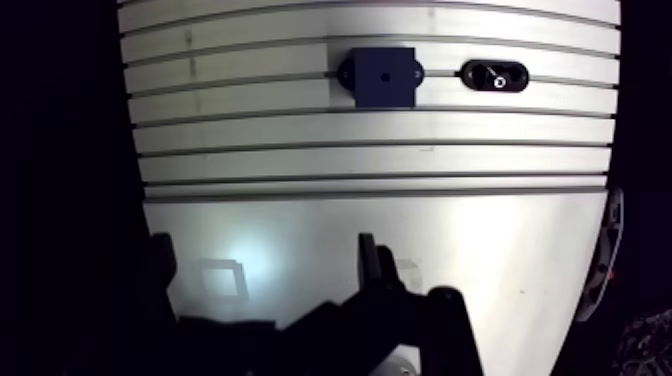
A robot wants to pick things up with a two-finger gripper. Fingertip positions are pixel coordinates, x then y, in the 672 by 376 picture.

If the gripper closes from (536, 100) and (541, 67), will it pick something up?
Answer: No

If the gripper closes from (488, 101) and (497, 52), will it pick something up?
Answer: Yes

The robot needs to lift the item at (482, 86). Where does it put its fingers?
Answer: [[499, 93], [504, 58]]

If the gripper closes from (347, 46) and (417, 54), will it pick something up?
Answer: Yes

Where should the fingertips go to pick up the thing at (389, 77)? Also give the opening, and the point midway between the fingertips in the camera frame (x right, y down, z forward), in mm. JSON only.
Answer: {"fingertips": [[348, 76], [417, 75]], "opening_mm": 90, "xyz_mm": [65, -156, 469]}

